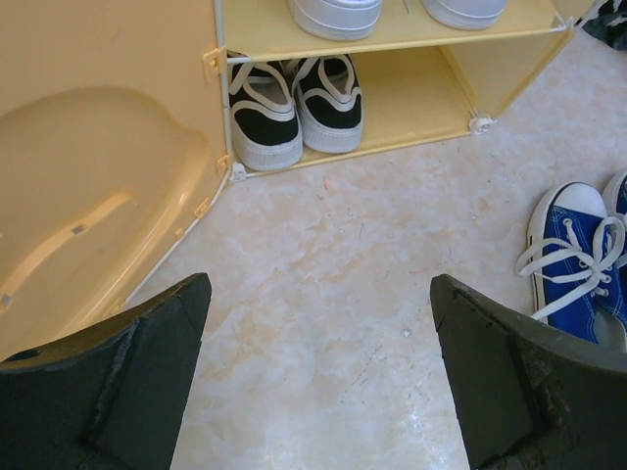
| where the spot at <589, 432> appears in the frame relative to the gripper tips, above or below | below |
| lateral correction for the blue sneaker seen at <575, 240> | 29 cm right |
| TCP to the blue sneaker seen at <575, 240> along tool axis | 20 cm |
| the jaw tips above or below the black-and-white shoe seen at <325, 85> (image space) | below |
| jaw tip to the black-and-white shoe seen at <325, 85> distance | 31 cm |
